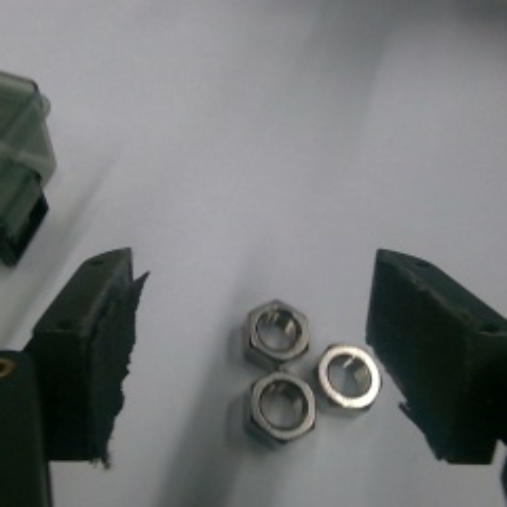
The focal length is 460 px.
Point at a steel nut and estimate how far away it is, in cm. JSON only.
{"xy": [277, 328], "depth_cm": 16.3}
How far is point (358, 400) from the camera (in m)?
0.143
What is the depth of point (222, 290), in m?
0.173
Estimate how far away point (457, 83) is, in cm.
25.3
